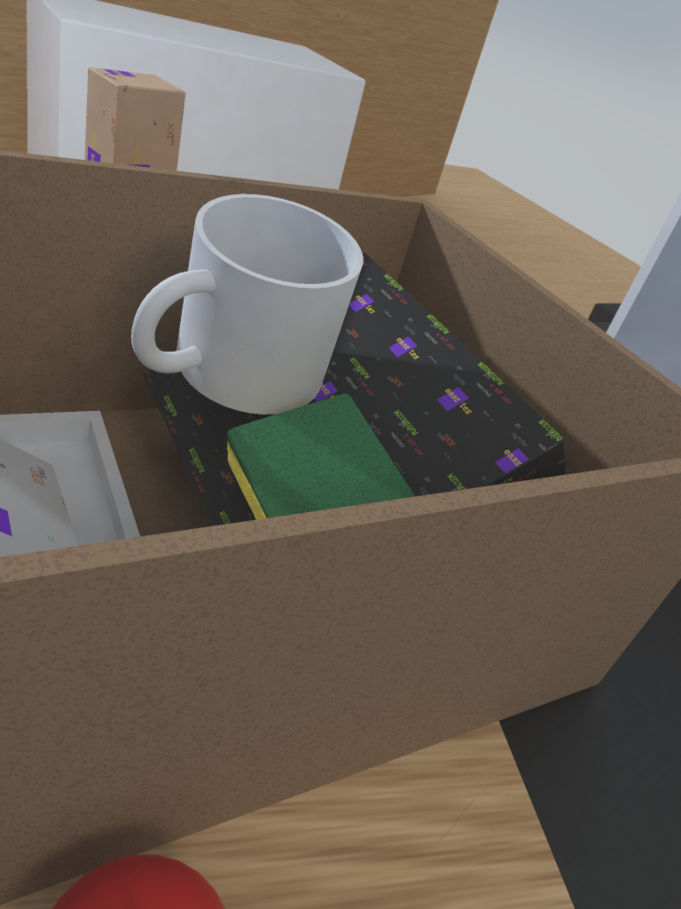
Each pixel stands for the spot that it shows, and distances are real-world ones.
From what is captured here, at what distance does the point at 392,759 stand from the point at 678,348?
1.848 ft

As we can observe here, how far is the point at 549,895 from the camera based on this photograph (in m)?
0.303

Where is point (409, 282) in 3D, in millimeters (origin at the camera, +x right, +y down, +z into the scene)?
(51, -127, 518)

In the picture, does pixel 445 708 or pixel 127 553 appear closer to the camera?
pixel 127 553

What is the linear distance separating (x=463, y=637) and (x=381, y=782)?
94mm

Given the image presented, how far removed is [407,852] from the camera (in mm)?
302

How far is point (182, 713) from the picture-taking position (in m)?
0.223

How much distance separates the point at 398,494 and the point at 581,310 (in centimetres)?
384.5

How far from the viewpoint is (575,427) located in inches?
15.56

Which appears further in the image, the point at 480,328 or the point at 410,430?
the point at 480,328

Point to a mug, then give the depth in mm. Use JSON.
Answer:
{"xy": [249, 313], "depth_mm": 312}

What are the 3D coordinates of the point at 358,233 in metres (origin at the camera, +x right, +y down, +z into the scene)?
(0.013, -0.154, 0.489)

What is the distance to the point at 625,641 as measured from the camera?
38.0cm

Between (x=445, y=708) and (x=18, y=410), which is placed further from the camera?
(x=18, y=410)

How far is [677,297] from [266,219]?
48.9cm

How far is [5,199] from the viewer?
375mm

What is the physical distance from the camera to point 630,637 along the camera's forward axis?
37.9cm

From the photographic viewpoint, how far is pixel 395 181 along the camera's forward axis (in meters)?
4.579
